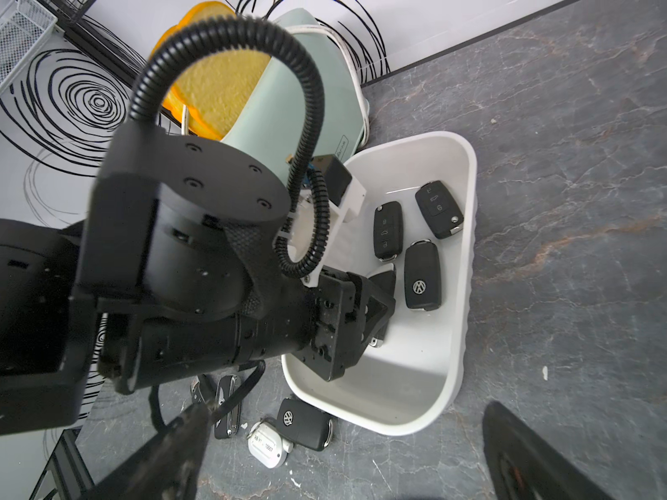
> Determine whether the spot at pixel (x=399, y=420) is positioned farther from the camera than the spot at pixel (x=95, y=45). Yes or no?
No
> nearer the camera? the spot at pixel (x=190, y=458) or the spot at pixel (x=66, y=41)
spot at pixel (x=190, y=458)
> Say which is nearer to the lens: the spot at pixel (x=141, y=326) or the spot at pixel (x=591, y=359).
spot at pixel (x=141, y=326)
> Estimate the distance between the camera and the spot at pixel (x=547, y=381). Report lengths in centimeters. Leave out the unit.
19.6
